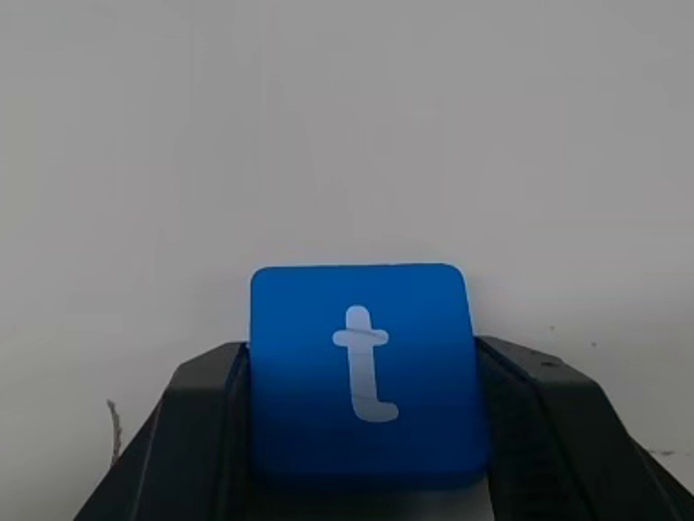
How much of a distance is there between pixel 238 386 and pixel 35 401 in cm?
4.1

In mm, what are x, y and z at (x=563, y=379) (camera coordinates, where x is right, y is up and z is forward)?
(23, -13, 79)

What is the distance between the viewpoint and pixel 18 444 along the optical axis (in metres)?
0.098

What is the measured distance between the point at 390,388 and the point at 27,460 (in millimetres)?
53

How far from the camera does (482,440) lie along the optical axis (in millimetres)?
89

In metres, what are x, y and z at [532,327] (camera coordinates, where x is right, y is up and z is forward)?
(0.029, -0.011, 0.116)

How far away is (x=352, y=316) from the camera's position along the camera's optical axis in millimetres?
97

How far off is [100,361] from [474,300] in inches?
2.37

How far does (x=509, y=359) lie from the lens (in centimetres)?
8.7

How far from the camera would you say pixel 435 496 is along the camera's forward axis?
0.336 ft

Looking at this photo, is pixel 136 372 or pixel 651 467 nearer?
pixel 651 467

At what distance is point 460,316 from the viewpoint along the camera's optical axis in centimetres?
9.8

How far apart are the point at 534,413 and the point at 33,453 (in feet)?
0.228

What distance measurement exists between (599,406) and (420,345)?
27 mm

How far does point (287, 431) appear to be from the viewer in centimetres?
8.8

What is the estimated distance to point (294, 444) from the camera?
0.286ft

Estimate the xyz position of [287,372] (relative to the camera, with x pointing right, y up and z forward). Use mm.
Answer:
(-8, -15, 92)

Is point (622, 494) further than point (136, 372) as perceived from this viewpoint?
No

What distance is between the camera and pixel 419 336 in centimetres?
9.6
